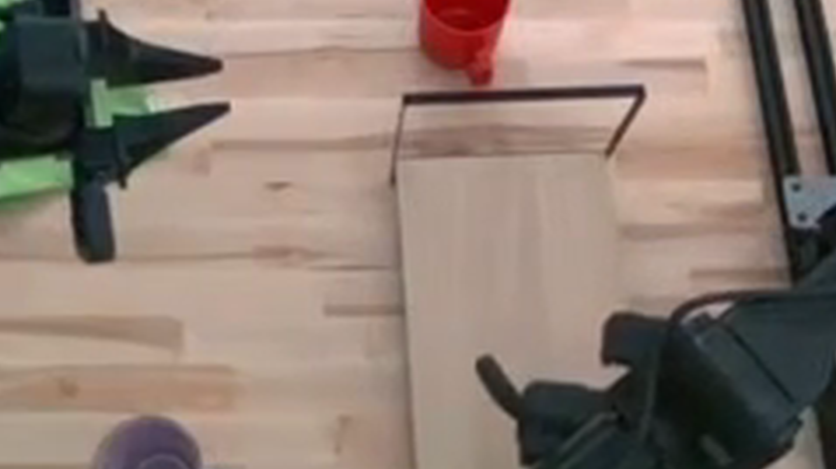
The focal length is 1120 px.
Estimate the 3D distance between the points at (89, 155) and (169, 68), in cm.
7.9
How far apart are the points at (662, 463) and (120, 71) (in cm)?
37.5
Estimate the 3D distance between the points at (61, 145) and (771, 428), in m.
0.402
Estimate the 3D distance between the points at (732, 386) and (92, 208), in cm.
34.3
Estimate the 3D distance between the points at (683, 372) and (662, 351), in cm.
1.9
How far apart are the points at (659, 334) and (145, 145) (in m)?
0.379
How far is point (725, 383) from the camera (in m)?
0.568
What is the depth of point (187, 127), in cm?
65.2
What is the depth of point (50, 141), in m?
0.614
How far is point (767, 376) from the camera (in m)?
0.568
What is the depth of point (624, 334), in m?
0.764
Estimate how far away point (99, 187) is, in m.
0.598
